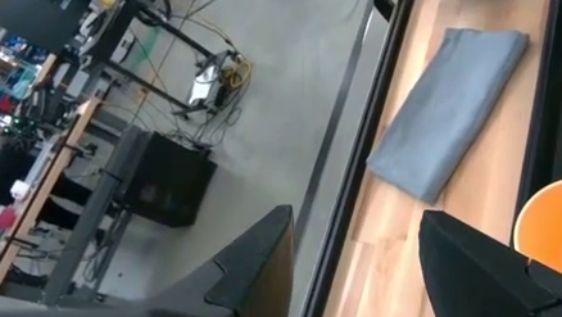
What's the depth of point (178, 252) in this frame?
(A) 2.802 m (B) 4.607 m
(A) 2.802 m
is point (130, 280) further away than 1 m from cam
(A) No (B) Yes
(B) Yes
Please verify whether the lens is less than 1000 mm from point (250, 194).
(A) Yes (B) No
(B) No
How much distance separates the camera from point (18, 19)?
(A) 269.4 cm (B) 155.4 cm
(A) 269.4 cm
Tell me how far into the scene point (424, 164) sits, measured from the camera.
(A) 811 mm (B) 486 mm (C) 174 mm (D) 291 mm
(B) 486 mm
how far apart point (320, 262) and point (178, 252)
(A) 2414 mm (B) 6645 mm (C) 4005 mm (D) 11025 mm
(A) 2414 mm
